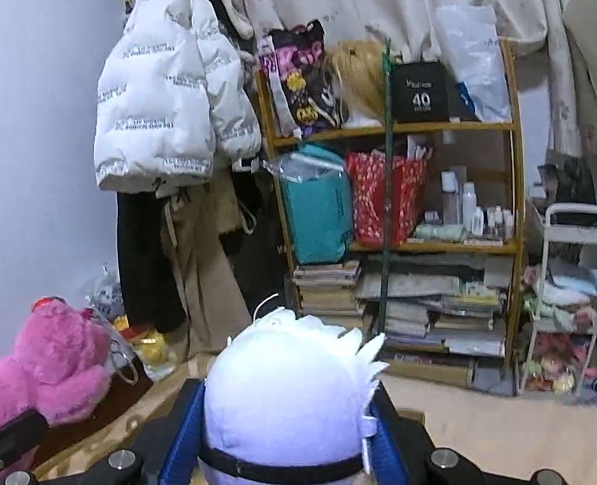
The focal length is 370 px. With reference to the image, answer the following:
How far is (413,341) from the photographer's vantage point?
1.06 metres

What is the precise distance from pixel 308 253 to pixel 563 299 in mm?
717

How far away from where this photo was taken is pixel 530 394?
81.4 cm

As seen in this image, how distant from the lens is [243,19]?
3.568 ft

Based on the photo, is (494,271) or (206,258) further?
(206,258)

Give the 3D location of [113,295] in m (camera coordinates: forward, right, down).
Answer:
(1.068, -0.592, 0.157)

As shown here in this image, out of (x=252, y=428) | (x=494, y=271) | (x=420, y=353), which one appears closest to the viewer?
(x=252, y=428)

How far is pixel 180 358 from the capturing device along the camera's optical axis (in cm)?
114.7

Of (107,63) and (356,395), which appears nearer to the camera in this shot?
(356,395)

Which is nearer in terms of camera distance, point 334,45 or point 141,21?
point 141,21

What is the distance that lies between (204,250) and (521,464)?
3.280 ft

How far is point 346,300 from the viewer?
1.10m

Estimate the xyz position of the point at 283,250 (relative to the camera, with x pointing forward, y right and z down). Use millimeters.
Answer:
(1211, -48, 25)

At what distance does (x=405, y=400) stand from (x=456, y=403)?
0.07 metres

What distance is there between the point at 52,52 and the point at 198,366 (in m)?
1.17

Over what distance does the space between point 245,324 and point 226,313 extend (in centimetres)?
7.2

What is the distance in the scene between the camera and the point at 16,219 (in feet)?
2.92

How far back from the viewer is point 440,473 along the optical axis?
0.208 feet

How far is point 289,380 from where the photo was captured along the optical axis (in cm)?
9.1

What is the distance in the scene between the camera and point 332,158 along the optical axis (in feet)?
3.25

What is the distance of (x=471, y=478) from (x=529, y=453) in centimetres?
37.7

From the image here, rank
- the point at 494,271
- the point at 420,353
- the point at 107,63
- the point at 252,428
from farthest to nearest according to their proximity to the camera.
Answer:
the point at 420,353, the point at 494,271, the point at 107,63, the point at 252,428

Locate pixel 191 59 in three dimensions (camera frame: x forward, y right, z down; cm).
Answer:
(81.5, -25.8, -46.5)
